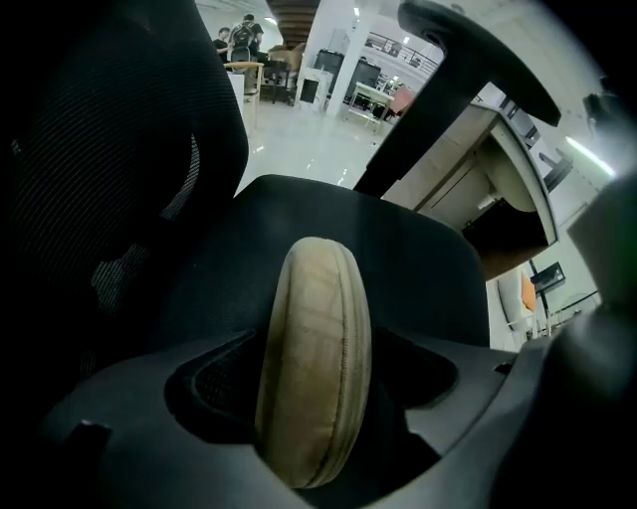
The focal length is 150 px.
how much farther is the surface at 331,137 compared to the surface at 278,154 Answer: Roughly 1.7 feet farther from the camera.
Estimate how far from the lens the surface at 340,122 is. Answer: 7.1 feet from the camera.
Who's closer to the camera, the surface at 374,125 or the surface at 297,119? Answer: Pretty sure it's the surface at 297,119.
Compute the depth of the surface at 355,176 in camera coordinates. Answer: Estimated at 4.0 feet.
What's the z-distance of the surface at 402,190 from the camera? Answer: It's roughly 1.7 feet from the lens.
distance from the surface at 297,119 to the surface at 402,190? Answer: I get 7.2 feet.
Please give distance of the surface at 374,125 from the surface at 355,176. Answer: roughly 7.9 feet
